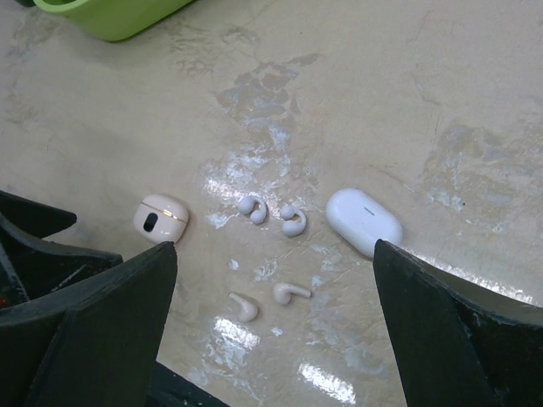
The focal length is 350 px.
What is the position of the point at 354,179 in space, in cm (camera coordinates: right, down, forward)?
(7.4, -2.1, 30.7)

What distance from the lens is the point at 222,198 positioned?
339mm

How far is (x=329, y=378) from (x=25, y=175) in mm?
419

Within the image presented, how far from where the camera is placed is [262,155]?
0.340m

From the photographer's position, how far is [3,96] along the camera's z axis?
0.480m

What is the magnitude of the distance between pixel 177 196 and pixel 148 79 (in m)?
0.161

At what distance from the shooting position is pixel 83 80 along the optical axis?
1.456 ft

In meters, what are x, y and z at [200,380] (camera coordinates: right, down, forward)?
(-0.061, 0.153, 0.295)

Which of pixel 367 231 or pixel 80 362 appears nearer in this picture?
pixel 80 362

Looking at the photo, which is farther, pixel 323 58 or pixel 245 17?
pixel 245 17

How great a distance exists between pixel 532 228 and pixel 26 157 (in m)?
0.543

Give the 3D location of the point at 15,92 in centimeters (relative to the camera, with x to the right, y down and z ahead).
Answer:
(-35.3, -15.4, 47.6)

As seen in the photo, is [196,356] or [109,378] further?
[196,356]

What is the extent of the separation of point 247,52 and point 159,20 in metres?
0.136

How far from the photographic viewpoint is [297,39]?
0.368m

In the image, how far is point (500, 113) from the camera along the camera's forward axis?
286 millimetres

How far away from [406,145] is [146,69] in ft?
1.031

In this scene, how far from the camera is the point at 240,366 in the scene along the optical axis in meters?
0.289

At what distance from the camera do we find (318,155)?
0.323 m

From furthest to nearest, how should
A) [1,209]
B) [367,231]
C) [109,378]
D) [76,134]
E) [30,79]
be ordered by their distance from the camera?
[30,79] > [76,134] > [1,209] > [367,231] > [109,378]

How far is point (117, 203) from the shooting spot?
14.68 inches

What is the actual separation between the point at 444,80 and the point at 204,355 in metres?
0.327

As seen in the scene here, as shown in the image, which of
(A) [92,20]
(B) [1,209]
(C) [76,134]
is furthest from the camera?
(C) [76,134]
